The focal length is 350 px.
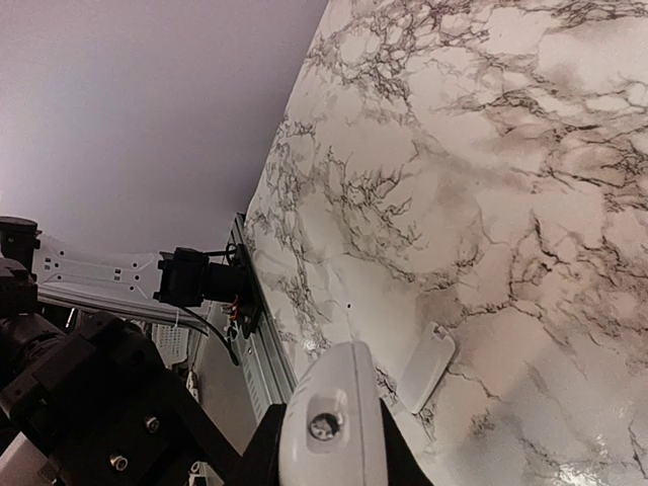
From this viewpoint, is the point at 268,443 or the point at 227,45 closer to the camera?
the point at 268,443

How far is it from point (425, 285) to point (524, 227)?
0.260ft

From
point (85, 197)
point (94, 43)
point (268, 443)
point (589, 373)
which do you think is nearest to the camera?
point (268, 443)

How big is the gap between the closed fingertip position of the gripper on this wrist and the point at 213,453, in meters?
0.048

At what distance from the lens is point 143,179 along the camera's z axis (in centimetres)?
63.5

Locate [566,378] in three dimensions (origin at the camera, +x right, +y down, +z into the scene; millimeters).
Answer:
(114, 63, 122)

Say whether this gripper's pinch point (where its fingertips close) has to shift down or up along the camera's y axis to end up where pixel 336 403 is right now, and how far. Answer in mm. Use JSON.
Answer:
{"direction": "up", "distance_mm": 22}

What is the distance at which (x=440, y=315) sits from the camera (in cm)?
20.3

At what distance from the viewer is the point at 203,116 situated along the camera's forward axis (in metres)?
0.620

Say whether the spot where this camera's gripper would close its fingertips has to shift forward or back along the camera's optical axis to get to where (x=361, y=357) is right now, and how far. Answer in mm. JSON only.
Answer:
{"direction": "back", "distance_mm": 27}

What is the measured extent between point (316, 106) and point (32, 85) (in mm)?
556

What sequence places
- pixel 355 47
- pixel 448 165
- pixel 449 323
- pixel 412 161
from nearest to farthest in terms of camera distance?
pixel 449 323, pixel 448 165, pixel 412 161, pixel 355 47

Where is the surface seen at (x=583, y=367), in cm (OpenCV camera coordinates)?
(11.8, 5.6, 11.6)

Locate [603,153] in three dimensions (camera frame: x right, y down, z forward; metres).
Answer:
(0.137, -0.041, 0.123)

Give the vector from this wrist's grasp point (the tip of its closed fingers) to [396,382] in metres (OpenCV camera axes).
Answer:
(0.053, 0.046, 0.129)

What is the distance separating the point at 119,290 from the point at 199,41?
1.509 ft

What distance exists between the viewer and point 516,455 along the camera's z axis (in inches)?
5.14

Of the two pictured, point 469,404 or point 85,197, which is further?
point 85,197

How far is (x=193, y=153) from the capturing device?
64.7 cm

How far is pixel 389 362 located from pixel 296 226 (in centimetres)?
23.9

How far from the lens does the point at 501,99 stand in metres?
0.185

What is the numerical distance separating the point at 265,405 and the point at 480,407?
31.2cm

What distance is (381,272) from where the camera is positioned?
0.872 ft

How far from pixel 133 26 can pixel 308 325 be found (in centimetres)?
59.9

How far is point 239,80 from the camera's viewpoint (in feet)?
2.003

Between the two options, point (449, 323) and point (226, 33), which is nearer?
point (449, 323)

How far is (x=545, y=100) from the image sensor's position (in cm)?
15.6
